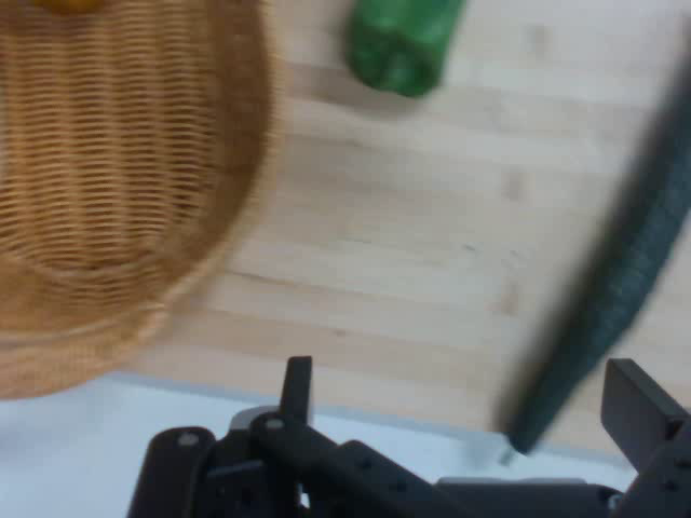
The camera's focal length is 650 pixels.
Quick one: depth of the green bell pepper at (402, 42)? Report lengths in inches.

I'd say 14.6 inches.

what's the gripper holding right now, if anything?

nothing, its jaws are open

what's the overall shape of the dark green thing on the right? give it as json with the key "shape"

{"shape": "long and thin with a tapered end"}

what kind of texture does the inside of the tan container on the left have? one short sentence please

it has a woven, ridged wicker texture.

